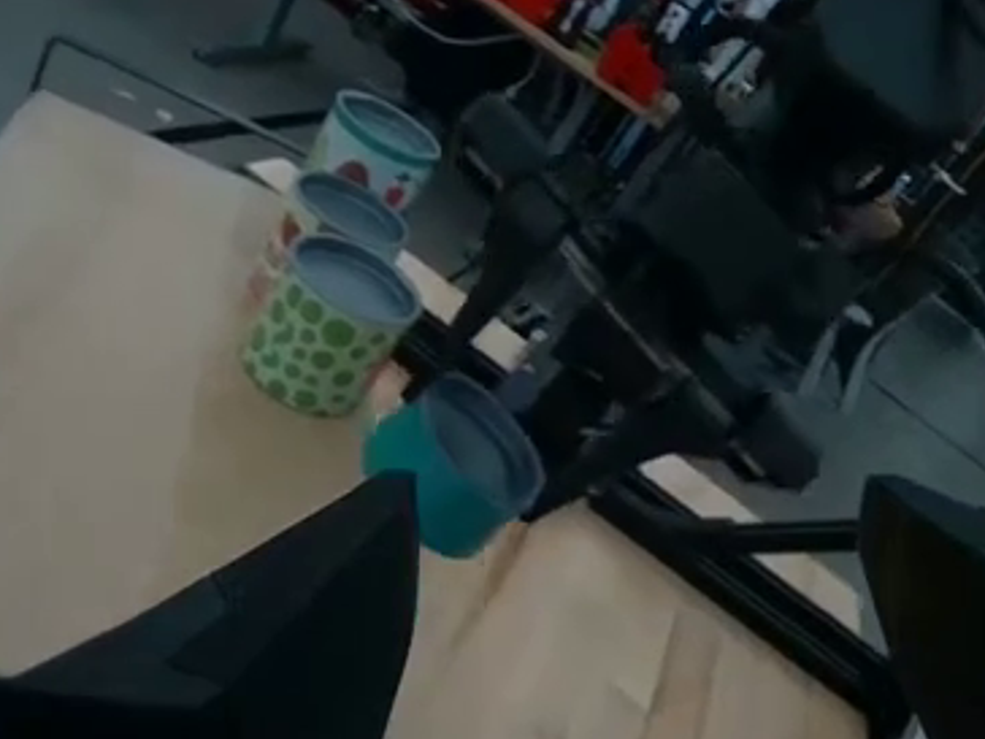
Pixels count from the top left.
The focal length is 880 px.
How much does the wrist need to advance for the fingertips to be even with the green-patterned can located at x=339, y=315? -> Approximately 26 centimeters.
Quick one: lateral offset from the jaws to the green-patterned can located at x=339, y=315? -> 11 centimeters to the left.
